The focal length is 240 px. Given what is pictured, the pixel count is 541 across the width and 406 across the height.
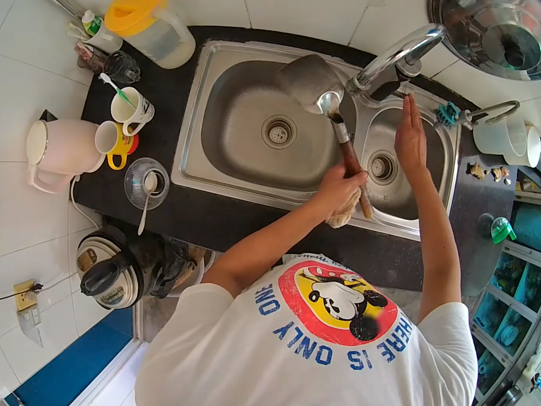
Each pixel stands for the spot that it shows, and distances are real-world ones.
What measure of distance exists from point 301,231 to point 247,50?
44.6 centimetres

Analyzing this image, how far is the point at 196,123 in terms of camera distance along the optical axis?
0.536 meters

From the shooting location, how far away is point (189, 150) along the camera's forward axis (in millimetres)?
551

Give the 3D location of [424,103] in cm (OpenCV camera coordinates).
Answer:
(41.6, -25.5, 49.7)

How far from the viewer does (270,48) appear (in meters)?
0.495

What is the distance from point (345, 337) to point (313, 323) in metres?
0.039

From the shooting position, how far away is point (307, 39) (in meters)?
0.489

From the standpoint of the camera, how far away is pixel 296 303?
0.804 ft

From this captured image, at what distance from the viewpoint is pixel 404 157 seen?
1.373 feet

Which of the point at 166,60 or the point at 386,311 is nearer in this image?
the point at 386,311

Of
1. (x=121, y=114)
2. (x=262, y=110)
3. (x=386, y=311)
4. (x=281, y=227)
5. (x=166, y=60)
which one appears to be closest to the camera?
(x=386, y=311)

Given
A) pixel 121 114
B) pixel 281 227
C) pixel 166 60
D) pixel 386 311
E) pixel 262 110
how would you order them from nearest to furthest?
pixel 386 311 < pixel 281 227 < pixel 121 114 < pixel 166 60 < pixel 262 110

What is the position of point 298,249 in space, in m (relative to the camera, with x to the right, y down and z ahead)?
(0.068, 0.112, 0.576)

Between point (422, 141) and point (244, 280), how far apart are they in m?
0.427

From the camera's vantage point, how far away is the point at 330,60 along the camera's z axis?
49.6 centimetres

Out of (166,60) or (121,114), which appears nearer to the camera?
(121,114)

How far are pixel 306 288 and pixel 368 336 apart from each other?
9.4cm

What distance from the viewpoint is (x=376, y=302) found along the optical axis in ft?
0.839

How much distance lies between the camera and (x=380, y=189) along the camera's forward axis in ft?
2.291

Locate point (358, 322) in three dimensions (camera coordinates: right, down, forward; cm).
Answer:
(10.2, 13.3, 23.1)

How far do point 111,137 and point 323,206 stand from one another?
482 mm

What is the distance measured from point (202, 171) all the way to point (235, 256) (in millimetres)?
268

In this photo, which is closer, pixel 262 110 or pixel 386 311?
pixel 386 311
